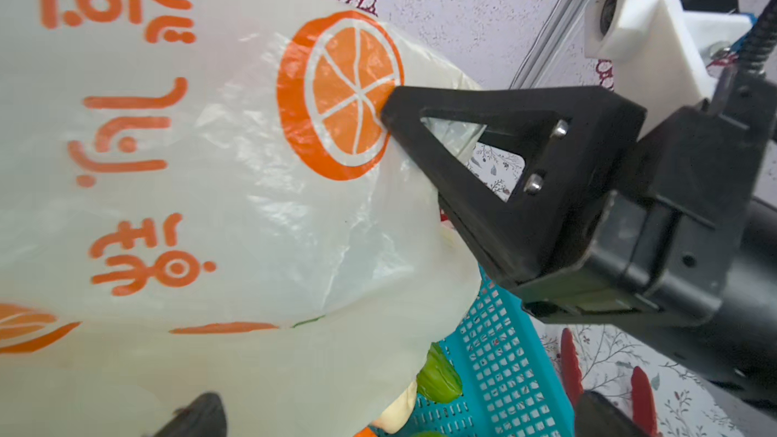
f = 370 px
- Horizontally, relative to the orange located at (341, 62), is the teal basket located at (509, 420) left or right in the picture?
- Right.
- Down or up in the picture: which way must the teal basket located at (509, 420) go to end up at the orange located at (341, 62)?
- Up.
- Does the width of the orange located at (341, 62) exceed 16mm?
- Yes.
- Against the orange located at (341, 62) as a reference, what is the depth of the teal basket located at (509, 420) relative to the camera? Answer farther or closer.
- Farther.
